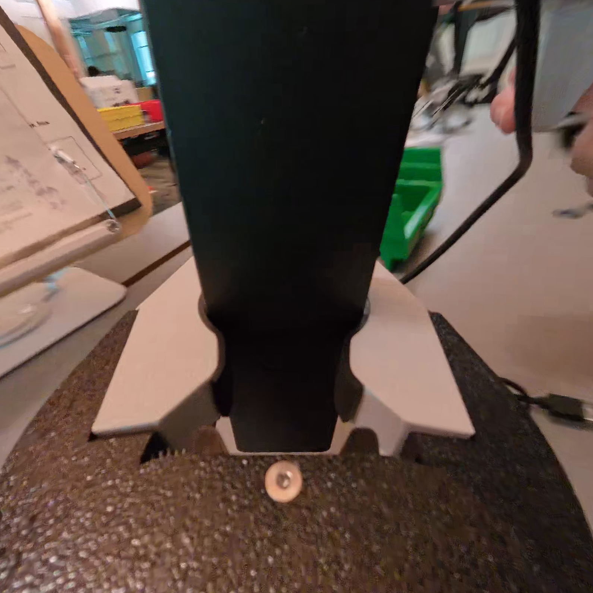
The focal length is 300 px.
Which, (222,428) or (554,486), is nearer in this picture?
(554,486)

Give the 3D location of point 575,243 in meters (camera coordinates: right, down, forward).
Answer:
(0.355, -0.070, 0.391)

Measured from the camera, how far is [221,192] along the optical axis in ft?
0.204

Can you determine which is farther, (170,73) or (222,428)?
(222,428)

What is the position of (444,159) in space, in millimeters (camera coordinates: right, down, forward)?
(377, -354, 755)

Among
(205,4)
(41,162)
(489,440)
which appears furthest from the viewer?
(41,162)

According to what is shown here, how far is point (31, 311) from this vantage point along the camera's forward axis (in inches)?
13.72

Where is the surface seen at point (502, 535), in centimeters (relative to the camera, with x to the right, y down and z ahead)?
(3.0, 3.5, 4.8)

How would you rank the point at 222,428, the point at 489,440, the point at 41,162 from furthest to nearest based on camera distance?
the point at 41,162, the point at 222,428, the point at 489,440

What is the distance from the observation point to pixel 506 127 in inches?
5.82

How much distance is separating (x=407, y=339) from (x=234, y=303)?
49mm

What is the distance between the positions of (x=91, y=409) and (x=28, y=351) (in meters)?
0.335

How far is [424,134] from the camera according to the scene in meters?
1.007

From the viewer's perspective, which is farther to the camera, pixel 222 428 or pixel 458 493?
pixel 222 428

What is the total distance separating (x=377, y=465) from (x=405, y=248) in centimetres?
30.9

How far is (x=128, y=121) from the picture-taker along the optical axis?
162.3 cm

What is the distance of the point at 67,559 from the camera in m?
0.043

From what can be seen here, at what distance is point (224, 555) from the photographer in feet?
0.147

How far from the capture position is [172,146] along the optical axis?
56 mm

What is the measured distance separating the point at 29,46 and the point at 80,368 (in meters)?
0.402

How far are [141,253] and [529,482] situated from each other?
0.516 meters

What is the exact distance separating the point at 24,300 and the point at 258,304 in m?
0.442

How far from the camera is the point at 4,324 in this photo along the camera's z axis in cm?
33.1
